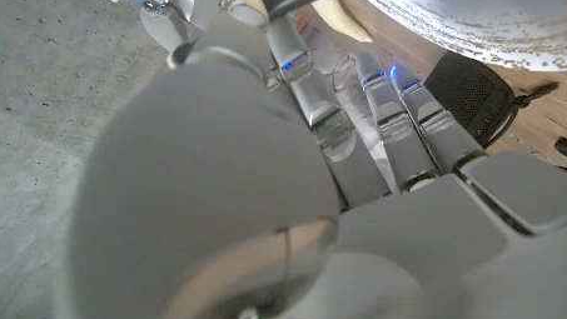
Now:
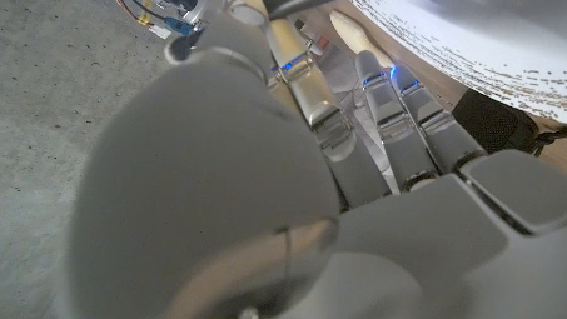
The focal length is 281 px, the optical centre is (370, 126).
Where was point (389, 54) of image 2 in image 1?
[366, 27]
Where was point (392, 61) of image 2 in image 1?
[368, 35]
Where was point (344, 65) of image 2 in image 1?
[325, 47]
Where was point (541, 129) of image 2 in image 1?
[516, 93]
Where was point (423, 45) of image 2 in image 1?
[393, 1]
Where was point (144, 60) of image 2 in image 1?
[106, 38]
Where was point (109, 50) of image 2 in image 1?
[65, 26]
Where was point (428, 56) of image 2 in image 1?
[398, 14]
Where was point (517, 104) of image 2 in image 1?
[489, 58]
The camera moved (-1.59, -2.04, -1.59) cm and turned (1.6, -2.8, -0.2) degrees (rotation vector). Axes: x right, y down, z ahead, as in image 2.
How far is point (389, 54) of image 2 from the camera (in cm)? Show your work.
Same point in image 1: (366, 27)
Lens distortion: small, but non-square pixels can throw off triangulation
Depth ≈ 40.8 cm
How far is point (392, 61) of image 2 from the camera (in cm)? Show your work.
Same point in image 1: (368, 35)
Lens distortion: small, but non-square pixels can throw off triangulation
Depth ≈ 43.7 cm
